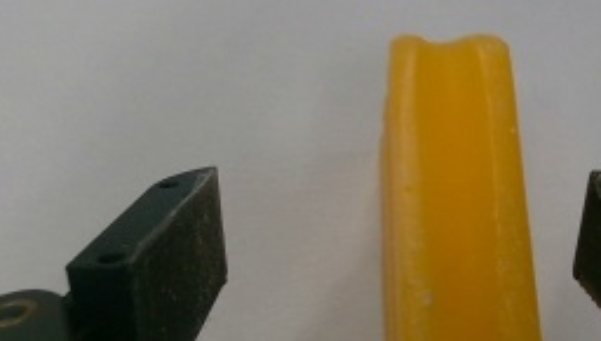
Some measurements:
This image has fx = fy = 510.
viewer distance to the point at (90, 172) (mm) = 193
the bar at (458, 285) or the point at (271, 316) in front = bar at (458, 285)
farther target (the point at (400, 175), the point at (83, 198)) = point at (83, 198)
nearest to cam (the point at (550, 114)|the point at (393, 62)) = point at (393, 62)
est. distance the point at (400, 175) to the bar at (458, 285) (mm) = 28
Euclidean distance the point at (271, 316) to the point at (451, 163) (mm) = 86
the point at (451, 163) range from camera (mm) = 113
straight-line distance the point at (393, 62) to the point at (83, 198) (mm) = 122
